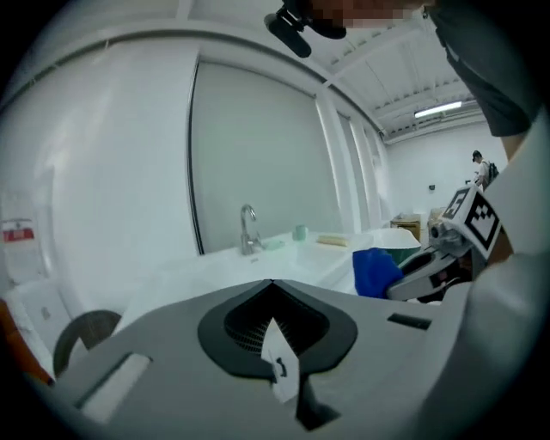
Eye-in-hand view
The spot at pixel column 353, row 142 lies at roughly 2.00 metres from the camera.
The spot at pixel column 226, row 223 lies at roughly 0.86 metres from the camera.
The spot at pixel column 333, row 227 lies at roughly 1.46 metres from the camera.
The spot at pixel column 389, row 166 lies at roughly 2.69 metres from the camera.
The spot at pixel column 348, row 116 lies at roughly 1.97 metres from the camera.
The spot at pixel column 273, row 198 lies at roughly 1.06 metres from the camera.
Seen from the camera, the spot at pixel column 279, row 240 lies at a depth of 0.82 metres.
